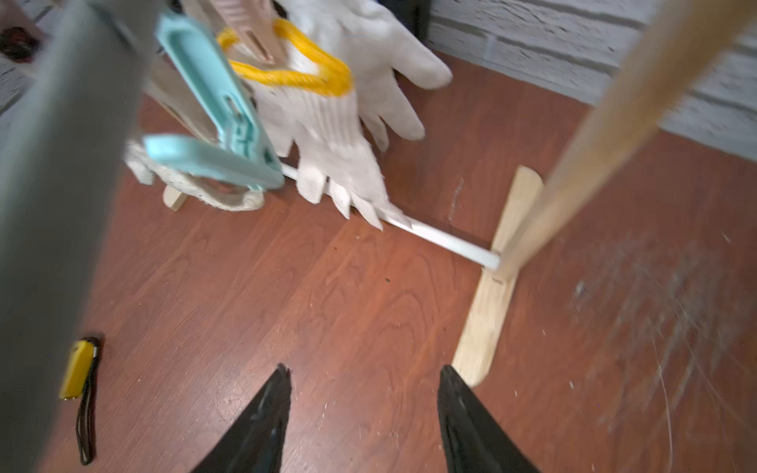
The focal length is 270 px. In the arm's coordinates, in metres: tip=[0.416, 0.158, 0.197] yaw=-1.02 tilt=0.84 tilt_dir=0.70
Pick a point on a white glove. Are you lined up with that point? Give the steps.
White glove: pixel (356, 30)
Going straight down, the gripper lands at: (397, 356)
Offset right in the image ~ -0.008 m
Offset up in the image ~ 0.181 m
Image right, in the arm's axes = (cos(yaw), sin(yaw)) = (cos(-1.02), sin(-1.02)) = (0.523, -0.852)
Image up, in the arm's axes = (-sin(yaw), cos(yaw)) = (0.852, 0.523)
Move = offset right * image right + offset up * image up = -0.008 * (0.523, -0.852) + 0.181 * (0.852, 0.523) = (0.150, 0.101) m
New position = tip + move = (0.416, 0.158) + (0.150, 0.101) = (0.566, 0.259) m
Length of the move = sqrt(0.150**2 + 0.101**2) = 0.181 m
Lined up (within 0.02 m)? 0.181 >= 0.02, so no
